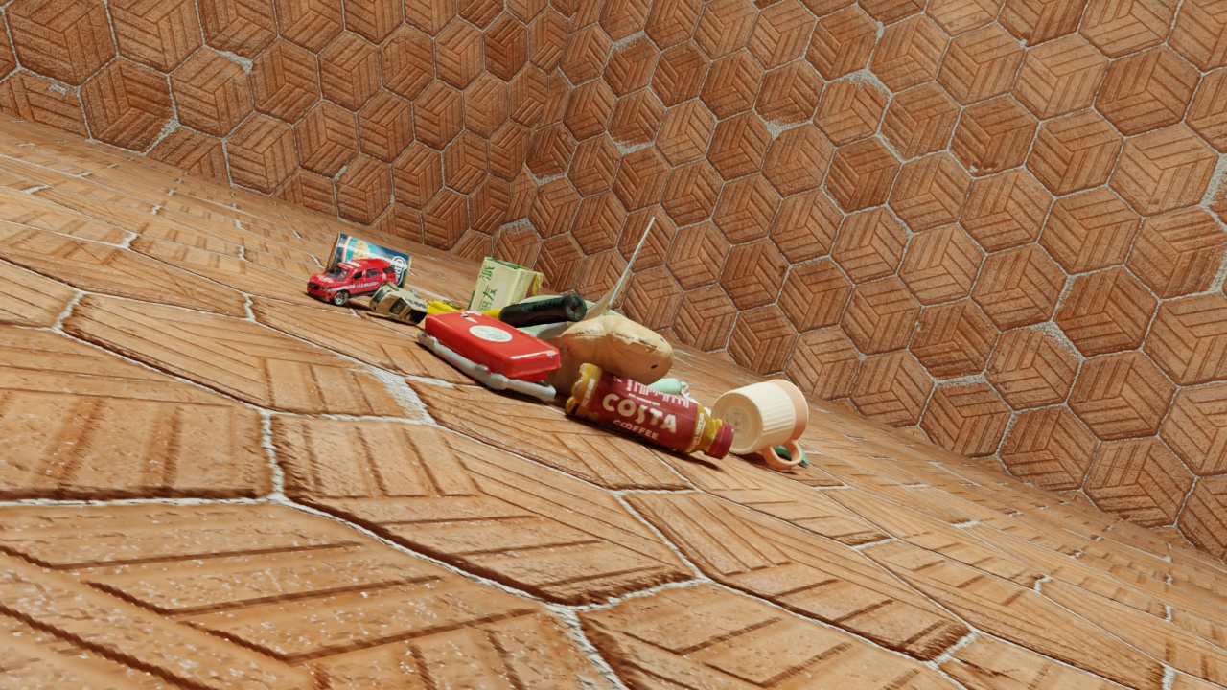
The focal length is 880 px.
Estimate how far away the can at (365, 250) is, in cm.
130.0
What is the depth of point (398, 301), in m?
1.113
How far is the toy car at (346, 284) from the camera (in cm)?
111.7
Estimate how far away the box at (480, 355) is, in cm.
97.8
